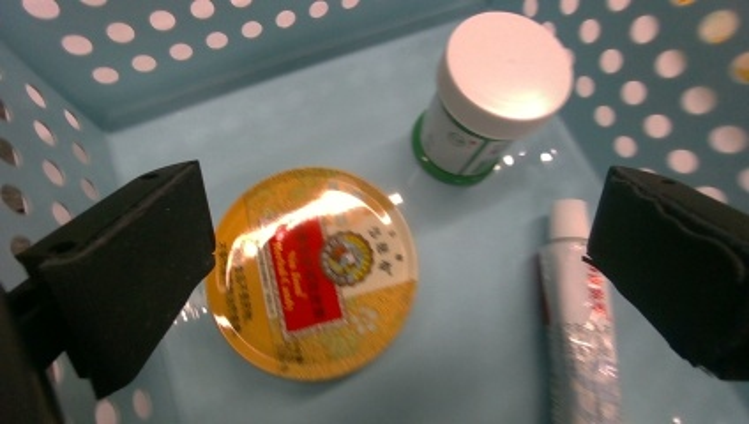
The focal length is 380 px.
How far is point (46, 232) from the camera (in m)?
0.10
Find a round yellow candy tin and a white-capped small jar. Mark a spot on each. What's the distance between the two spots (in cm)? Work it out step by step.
Round yellow candy tin: pixel (310, 283), depth ≈ 12.4 cm
White-capped small jar: pixel (506, 66), depth ≈ 11.6 cm
Gap in the image plane ≈ 9.1 cm
Depth gap = 12.4 − 11.6 = 0.8 cm
Total distance = √(gap in the image plane² + depth gap²) = √(9.1² + 0.8²) = 9.1 cm
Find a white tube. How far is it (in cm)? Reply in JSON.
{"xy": [585, 396], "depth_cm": 12.2}
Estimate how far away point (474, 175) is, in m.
0.16
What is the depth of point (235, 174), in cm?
16.0
